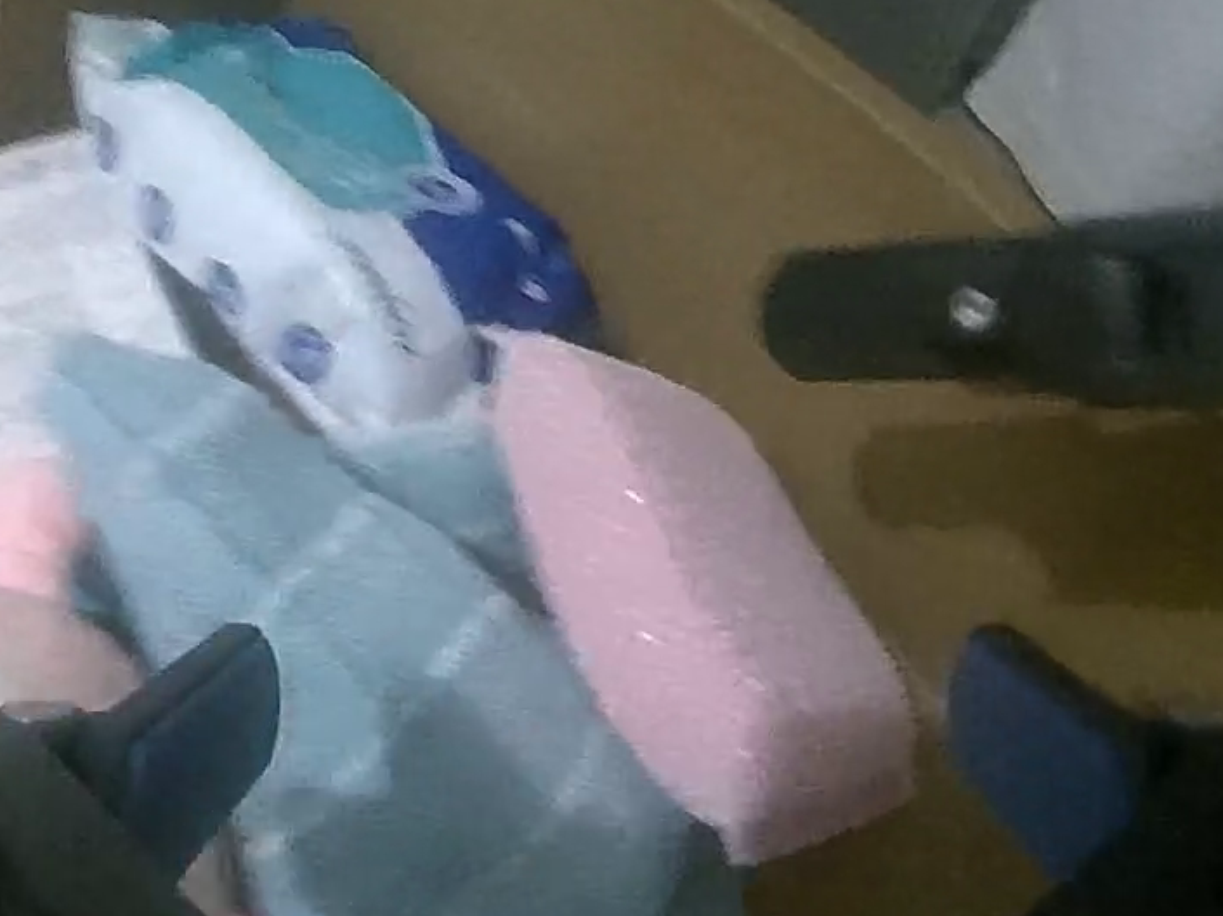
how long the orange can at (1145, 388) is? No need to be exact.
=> I can't tell, because I don't see any orange can.
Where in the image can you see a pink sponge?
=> (691, 585)
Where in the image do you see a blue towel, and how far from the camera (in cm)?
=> (413, 689), 20 cm
